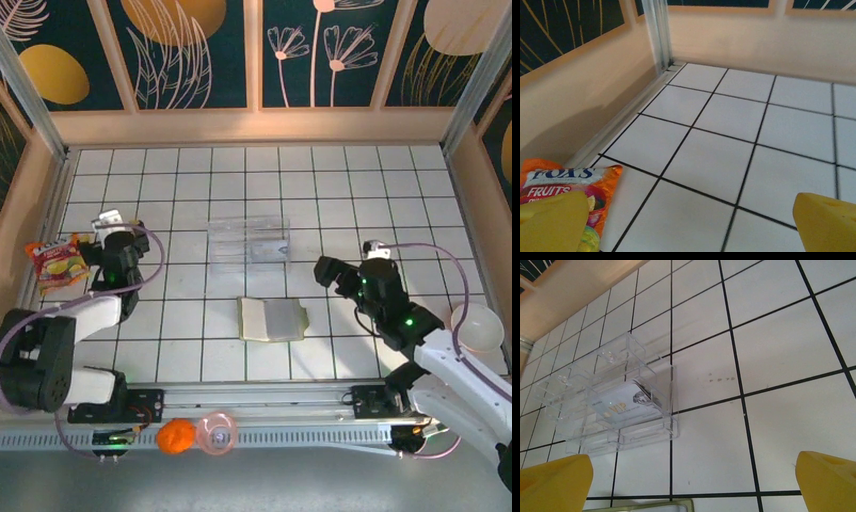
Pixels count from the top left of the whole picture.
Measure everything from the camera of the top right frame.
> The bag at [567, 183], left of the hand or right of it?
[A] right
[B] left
B
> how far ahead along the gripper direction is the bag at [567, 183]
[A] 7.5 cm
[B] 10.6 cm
B
